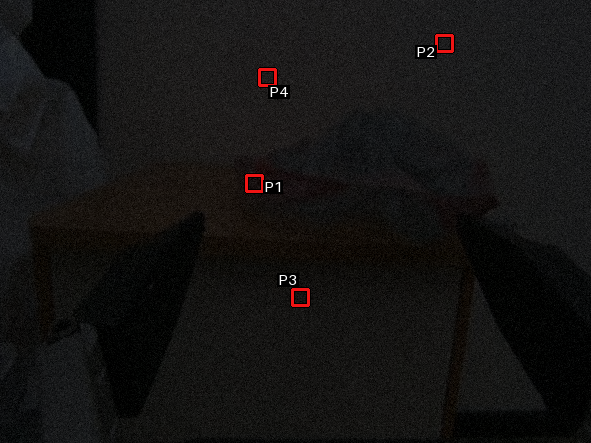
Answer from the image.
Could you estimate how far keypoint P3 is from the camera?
Looks like 29.2 cm.
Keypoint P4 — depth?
Depth: 57.7 cm.
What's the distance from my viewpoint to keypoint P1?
I'd estimate 28.6 cm.
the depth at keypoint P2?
I'd estimate 55.8 cm.
